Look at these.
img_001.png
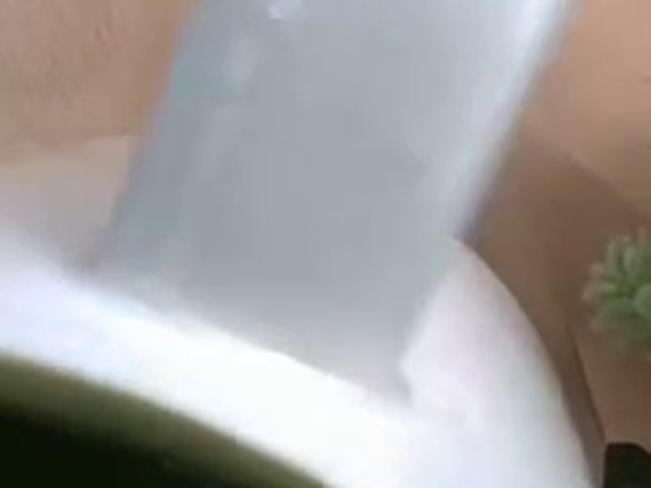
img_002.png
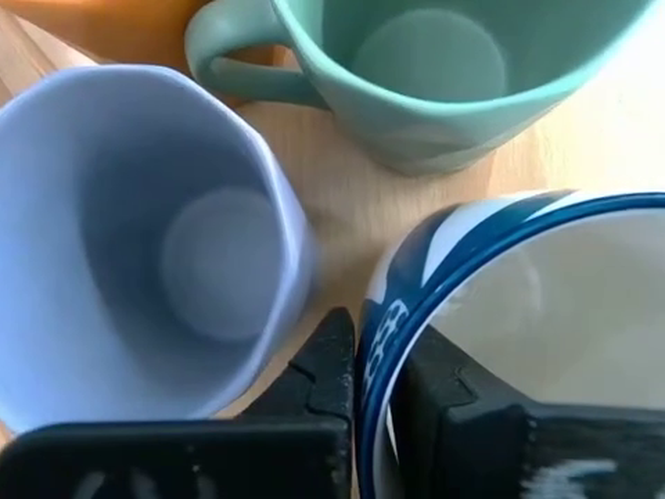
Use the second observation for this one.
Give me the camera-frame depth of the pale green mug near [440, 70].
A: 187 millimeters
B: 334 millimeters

A: 187 millimeters

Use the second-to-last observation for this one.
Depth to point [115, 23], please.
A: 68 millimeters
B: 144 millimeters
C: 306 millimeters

B: 144 millimeters

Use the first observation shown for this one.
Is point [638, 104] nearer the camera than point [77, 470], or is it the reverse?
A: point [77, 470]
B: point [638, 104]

A: point [77, 470]

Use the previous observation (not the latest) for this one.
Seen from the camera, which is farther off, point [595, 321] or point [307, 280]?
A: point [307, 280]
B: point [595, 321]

B: point [595, 321]

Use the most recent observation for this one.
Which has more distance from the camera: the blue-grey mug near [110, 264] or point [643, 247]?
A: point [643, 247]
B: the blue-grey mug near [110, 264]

B: the blue-grey mug near [110, 264]

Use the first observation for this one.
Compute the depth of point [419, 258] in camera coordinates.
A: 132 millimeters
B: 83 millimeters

B: 83 millimeters

